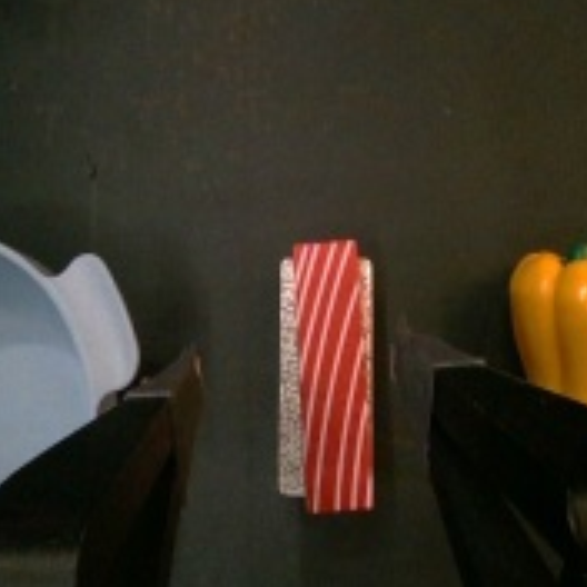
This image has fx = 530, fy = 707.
the depth at the spot at pixel column 501, row 11?
8.5 in
What's the z-distance of the black table at column 258, row 55 from the camera?
8.6 in
Check whether the spot at pixel column 311, row 535 lies at a greater depth than the yellow pepper at column 585, row 331. True or false?
true
Estimate depth: the spot at pixel column 378, row 398.
8.1 in
How far from the camera would you say the salmon sushi at column 325, row 425 is?
7.2 in
